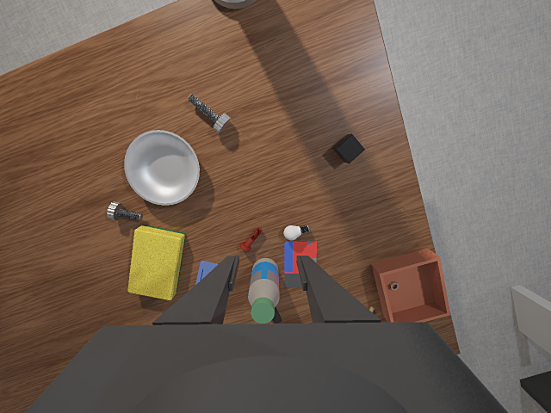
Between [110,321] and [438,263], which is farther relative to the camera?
[110,321]

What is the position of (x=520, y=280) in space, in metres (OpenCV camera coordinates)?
(1.256, 0.382, 1.398)

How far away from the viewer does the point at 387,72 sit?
40.0 cm

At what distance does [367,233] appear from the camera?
45.5 centimetres

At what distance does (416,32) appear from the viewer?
1137 millimetres

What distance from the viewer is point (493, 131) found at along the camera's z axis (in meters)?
1.23

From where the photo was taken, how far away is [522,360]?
150.7 cm

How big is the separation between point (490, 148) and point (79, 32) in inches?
72.96

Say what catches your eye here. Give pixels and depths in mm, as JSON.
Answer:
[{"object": "bowl", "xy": [162, 167], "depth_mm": 424}, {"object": "bolt", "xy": [250, 240], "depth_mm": 441}, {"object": "bulb", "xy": [294, 231], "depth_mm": 431}, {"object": "card", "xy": [290, 260], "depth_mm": 464}, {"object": "sponge", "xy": [156, 261], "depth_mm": 434}, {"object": "bottle", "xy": [263, 290], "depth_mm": 370}]

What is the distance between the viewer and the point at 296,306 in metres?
0.48

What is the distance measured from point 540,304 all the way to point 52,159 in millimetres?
1844

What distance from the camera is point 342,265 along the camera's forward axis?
18.42 inches

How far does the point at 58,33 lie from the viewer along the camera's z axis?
1129mm

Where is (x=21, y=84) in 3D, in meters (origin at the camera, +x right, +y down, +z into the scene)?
(-0.373, -0.178, 0.399)

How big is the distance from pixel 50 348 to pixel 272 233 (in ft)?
1.52

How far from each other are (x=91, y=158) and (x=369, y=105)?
43.5cm

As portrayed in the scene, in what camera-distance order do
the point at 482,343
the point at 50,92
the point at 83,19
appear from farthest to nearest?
the point at 482,343 → the point at 83,19 → the point at 50,92

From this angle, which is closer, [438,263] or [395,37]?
[438,263]
